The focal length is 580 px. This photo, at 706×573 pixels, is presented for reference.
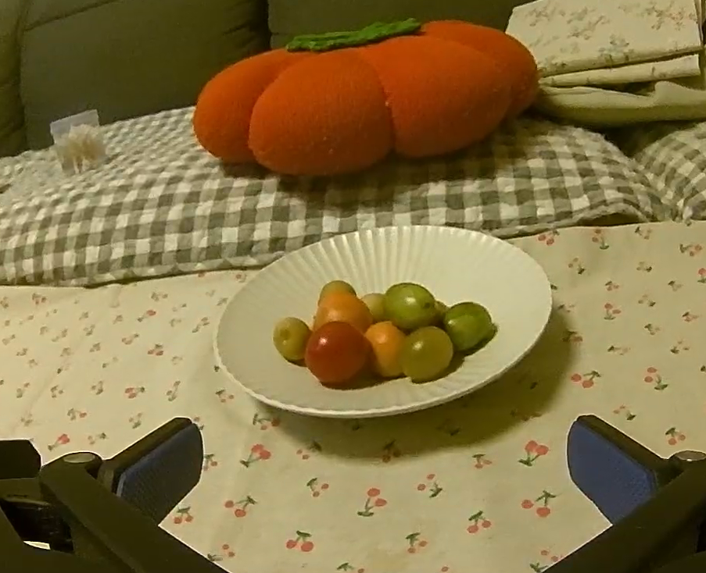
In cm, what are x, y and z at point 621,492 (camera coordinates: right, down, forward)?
(5.1, 4.0, 9.8)

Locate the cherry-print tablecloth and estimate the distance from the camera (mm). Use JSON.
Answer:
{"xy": [698, 352], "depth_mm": 315}

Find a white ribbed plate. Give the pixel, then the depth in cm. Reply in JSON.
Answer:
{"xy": [448, 258], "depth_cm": 42.0}

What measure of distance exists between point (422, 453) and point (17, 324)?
434 mm

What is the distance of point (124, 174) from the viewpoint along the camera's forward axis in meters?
0.616

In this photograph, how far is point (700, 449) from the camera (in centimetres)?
25.5

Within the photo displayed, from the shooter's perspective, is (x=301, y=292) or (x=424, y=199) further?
(x=424, y=199)

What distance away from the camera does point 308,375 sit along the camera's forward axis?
348 mm

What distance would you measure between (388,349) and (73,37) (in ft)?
3.479

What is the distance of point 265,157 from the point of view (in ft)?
1.643

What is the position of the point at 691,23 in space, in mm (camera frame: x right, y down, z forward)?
(369, -293, 516)

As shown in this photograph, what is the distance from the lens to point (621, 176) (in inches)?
19.08

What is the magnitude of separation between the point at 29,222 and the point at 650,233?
62.2 cm

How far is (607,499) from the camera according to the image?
103 millimetres

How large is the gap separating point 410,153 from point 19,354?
396 millimetres

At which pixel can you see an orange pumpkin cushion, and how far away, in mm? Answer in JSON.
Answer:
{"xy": [370, 102], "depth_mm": 476}

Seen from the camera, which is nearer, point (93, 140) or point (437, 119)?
point (437, 119)

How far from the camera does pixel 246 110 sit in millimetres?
513

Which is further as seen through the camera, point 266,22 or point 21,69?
point 21,69

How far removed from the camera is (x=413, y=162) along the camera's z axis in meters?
0.534
